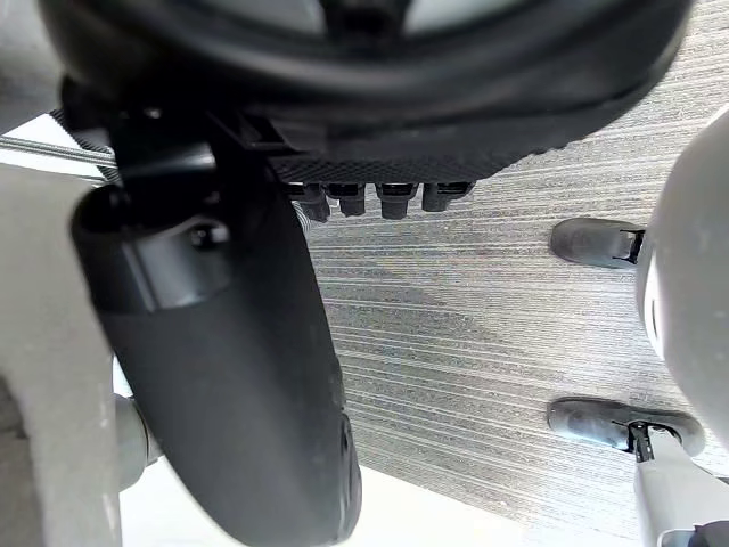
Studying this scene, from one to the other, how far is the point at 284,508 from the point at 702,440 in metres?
0.658

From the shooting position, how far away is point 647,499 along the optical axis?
336 mm

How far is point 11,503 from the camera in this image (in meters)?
0.108

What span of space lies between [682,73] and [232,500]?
683 mm

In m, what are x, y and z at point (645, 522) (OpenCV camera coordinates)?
(0.261, 0.229, 0.316)

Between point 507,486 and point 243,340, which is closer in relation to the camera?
point 243,340

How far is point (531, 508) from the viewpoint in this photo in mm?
596

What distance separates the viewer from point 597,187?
0.507 m

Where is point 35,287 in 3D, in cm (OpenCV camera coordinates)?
(-12.2, 0.3, 12.6)

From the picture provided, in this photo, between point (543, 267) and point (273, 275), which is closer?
point (273, 275)

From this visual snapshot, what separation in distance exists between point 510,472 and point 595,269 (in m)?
0.377

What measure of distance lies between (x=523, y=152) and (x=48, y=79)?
0.159m

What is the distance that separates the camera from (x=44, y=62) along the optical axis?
11.4 cm

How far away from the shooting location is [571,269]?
1.742 ft

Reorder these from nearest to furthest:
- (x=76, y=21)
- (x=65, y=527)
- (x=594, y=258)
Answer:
(x=76, y=21) → (x=65, y=527) → (x=594, y=258)

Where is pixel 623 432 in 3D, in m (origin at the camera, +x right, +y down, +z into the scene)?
(0.357, 0.215, 0.478)

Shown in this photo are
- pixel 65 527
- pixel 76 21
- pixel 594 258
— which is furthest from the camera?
pixel 594 258

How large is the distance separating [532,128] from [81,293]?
17.4 cm

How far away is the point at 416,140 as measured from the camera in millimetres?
60

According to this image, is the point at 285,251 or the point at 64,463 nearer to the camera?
the point at 285,251

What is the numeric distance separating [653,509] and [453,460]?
1.218 ft

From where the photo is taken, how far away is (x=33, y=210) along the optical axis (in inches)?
5.12

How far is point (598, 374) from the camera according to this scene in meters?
0.532
